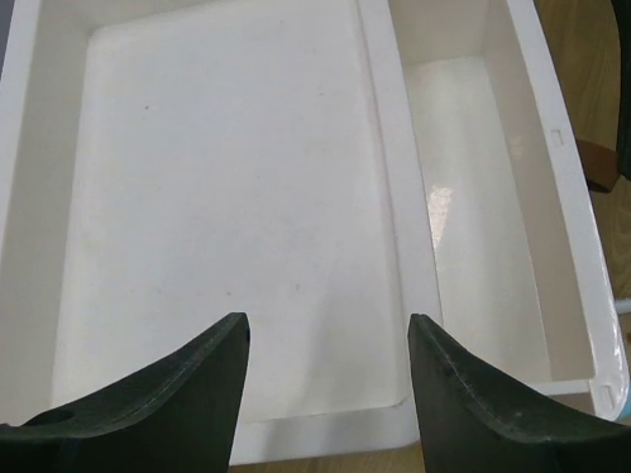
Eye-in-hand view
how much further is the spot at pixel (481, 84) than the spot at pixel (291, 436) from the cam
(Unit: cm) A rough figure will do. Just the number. 15
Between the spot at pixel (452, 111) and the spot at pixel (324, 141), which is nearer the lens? spot at pixel (324, 141)
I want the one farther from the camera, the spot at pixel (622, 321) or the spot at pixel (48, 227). spot at pixel (622, 321)
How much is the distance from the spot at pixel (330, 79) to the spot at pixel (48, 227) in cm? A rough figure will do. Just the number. 16
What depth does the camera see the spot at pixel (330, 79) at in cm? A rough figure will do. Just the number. 26
